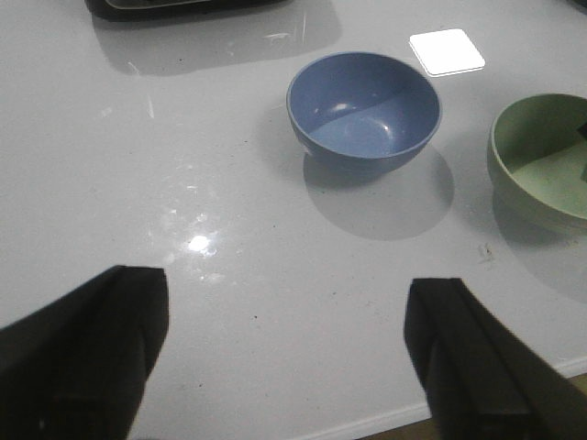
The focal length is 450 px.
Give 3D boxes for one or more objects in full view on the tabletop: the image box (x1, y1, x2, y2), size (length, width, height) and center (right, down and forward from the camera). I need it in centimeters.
1. blue bowl: [287, 52, 441, 176], [13.4, 13.0, 5.7], [6.0, -9.0, 41.0] cm

